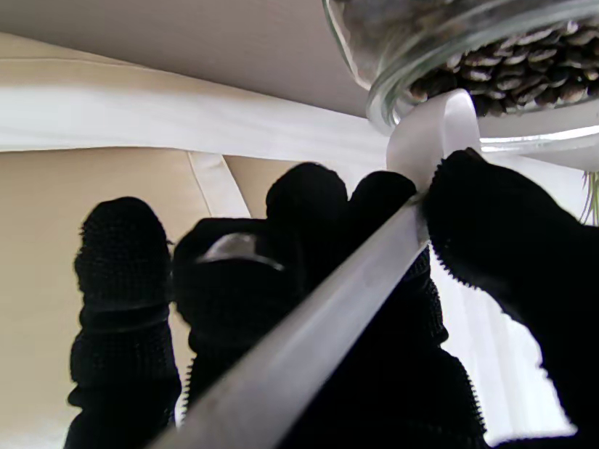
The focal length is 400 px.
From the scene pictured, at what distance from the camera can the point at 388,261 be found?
0.262 ft

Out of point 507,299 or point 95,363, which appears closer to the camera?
point 507,299

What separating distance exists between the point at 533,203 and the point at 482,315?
466 millimetres

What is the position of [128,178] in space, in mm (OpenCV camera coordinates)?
(-139, -38, 322)

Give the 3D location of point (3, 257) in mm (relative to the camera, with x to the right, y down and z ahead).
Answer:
(-201, 23, 268)

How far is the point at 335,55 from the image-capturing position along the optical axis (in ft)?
1.104

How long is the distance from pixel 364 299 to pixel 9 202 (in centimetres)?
30.1

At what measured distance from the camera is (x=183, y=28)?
292 mm

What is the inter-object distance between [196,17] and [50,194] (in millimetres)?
168

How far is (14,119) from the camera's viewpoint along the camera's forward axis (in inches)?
11.06

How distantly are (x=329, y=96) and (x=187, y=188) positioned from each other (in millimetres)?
178

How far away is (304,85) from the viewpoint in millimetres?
390

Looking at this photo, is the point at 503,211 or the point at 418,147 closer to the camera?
the point at 503,211

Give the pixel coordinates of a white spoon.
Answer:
[290,355]

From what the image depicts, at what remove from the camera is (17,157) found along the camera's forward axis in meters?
0.289

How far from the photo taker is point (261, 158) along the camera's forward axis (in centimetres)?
38.9

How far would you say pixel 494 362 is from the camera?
478 millimetres

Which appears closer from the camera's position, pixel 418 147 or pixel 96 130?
pixel 418 147
